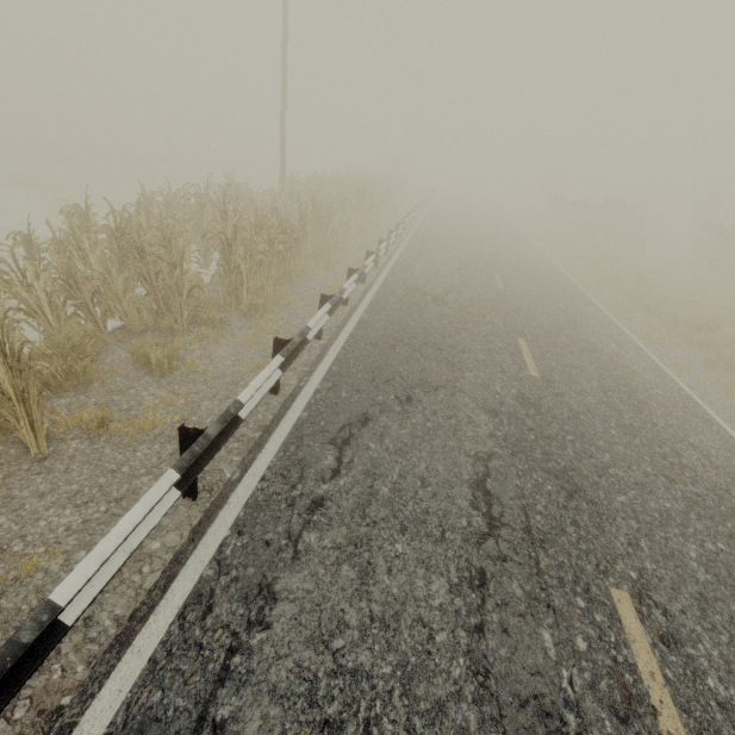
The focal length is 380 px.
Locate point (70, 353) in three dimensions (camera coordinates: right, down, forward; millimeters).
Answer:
(-3765, -183, 4780)

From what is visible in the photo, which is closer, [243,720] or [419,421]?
[243,720]

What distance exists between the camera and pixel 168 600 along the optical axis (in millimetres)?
2848

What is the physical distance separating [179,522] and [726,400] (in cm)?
1099

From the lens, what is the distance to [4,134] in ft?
87.2

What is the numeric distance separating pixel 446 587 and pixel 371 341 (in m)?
4.66

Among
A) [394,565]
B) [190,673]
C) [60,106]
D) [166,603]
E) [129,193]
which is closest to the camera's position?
[190,673]

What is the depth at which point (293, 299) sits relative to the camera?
8.44 m

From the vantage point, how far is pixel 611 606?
3.40 m

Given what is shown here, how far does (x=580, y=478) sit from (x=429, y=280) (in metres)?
7.85

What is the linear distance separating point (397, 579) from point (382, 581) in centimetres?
13

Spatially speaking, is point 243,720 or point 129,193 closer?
point 243,720

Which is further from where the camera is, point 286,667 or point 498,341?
point 498,341

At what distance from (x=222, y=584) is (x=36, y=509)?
192 centimetres

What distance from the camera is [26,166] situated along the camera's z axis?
1858 cm

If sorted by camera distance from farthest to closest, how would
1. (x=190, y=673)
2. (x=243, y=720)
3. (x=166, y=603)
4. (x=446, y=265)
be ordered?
(x=446, y=265), (x=166, y=603), (x=190, y=673), (x=243, y=720)

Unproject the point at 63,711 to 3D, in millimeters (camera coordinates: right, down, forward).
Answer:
(-1847, 2091, 2314)

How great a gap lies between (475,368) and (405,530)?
3915 mm

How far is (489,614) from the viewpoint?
314 centimetres

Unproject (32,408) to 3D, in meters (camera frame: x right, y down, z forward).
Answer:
(-3.23, 0.39, 3.64)
